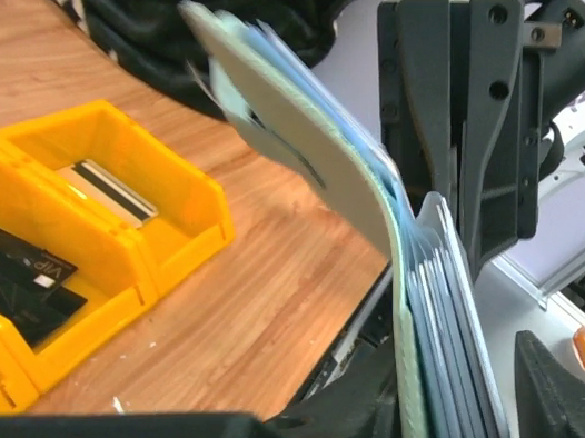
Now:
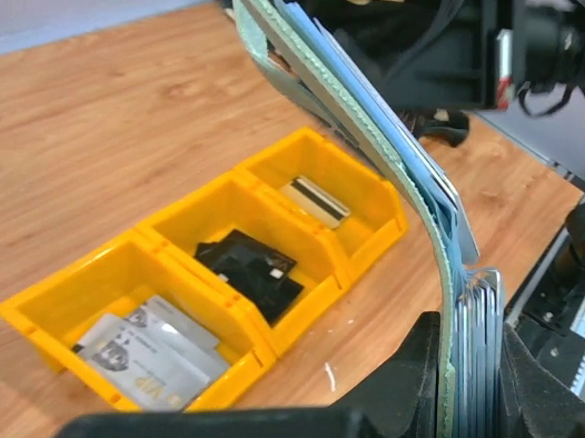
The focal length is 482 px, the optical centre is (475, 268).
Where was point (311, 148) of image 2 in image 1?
[109, 127]
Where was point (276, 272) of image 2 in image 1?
[43, 280]
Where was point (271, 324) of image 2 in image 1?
[35, 347]
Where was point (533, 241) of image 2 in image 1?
[370, 262]
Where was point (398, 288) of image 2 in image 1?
[217, 306]
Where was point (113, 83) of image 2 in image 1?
out of view
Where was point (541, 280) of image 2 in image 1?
[378, 303]
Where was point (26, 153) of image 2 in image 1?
out of view
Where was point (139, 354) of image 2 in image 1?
out of view
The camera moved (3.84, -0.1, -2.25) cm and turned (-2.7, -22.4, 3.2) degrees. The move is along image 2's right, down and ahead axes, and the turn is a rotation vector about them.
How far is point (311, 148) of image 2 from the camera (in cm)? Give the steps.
In image 1: (109, 127)
Lens distortion: too large to triangulate
Depth by eye: about 61.8 cm
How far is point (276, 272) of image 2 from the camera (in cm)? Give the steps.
In image 1: (43, 280)
Lens distortion: too large to triangulate
Depth by eye: about 54.6 cm
